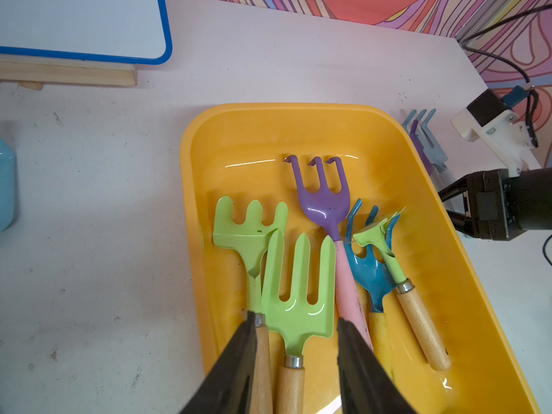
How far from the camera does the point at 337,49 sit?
40.9cm

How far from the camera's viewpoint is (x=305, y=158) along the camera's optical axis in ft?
0.966

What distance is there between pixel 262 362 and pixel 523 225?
279 mm

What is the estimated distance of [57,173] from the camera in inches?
8.79

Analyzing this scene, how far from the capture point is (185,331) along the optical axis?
0.203 m

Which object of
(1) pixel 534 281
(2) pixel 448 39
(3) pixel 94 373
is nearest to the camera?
(3) pixel 94 373

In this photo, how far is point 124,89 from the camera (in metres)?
0.271

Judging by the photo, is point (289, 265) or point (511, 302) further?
point (511, 302)

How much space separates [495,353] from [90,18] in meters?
0.456

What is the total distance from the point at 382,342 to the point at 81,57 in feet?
1.249

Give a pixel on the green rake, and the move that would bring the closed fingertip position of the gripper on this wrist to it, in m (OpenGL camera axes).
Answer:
(298,286), offset (0.015, -0.025, -0.137)

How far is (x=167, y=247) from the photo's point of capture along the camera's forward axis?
0.731 ft

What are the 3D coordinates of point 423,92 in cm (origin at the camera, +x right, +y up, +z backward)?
(29.5, 21.4, -43.5)

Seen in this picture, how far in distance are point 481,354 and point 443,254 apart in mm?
95

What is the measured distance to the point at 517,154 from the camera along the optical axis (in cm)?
22.5

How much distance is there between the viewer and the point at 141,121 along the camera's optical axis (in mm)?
261

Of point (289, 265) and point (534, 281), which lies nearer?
point (289, 265)

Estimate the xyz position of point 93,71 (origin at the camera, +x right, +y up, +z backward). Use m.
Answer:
(-0.164, 0.115, -0.222)
